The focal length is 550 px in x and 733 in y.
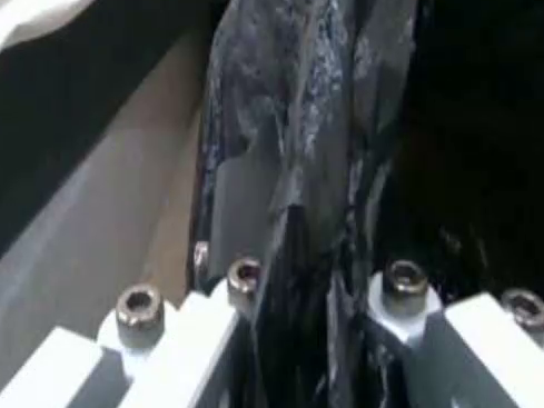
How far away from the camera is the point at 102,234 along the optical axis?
21.55 inches

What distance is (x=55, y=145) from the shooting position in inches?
18.25

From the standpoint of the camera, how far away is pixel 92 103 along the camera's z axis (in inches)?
19.79

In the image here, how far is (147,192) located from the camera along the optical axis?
66.2 cm

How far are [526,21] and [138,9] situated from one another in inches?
17.12

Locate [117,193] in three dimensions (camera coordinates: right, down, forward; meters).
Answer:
(-0.166, -0.008, 0.576)

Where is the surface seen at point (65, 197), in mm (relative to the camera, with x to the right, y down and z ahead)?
(-185, -5, 480)

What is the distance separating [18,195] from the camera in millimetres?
431

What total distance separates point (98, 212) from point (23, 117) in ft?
0.43

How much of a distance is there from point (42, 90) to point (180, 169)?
1.160ft

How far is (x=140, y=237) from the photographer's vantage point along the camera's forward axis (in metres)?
0.64

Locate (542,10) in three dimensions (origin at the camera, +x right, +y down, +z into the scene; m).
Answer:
(0.087, -0.047, 0.176)

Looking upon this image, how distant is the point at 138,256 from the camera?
630 mm

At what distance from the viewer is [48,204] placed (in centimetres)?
46.6

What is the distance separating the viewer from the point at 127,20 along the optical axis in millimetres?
525

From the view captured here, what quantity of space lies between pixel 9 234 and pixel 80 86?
117 millimetres
